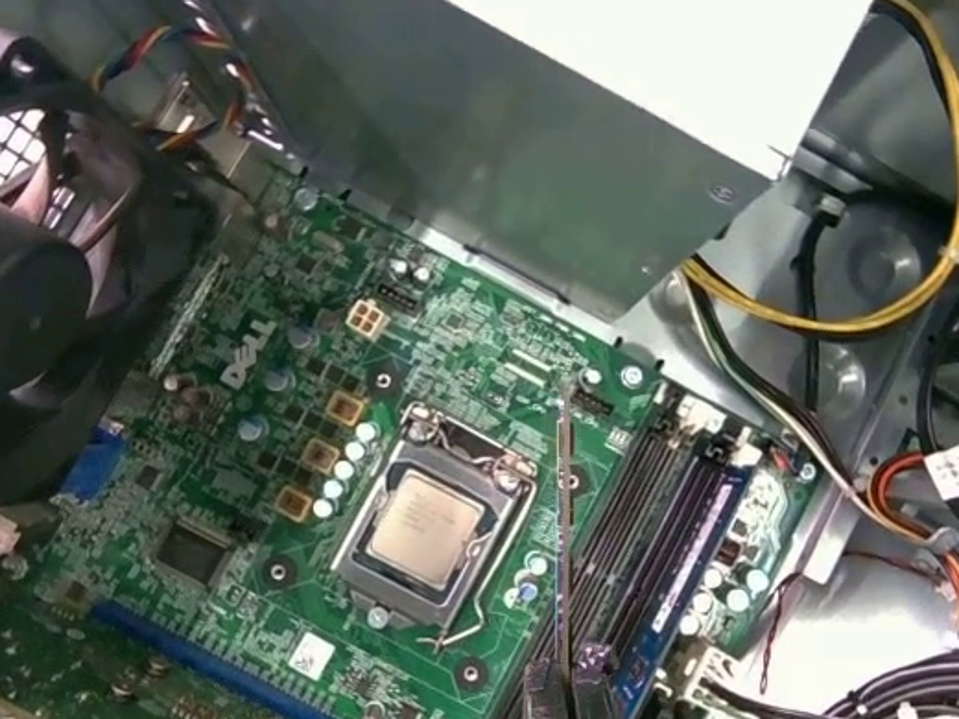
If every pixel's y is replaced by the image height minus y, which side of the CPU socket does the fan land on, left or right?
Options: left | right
left
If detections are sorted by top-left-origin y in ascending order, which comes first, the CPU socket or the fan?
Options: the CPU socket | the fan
the fan
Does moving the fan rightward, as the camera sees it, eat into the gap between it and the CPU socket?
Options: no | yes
yes
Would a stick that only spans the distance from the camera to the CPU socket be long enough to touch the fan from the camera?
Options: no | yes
yes
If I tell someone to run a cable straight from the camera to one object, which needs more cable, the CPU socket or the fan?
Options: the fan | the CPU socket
the CPU socket
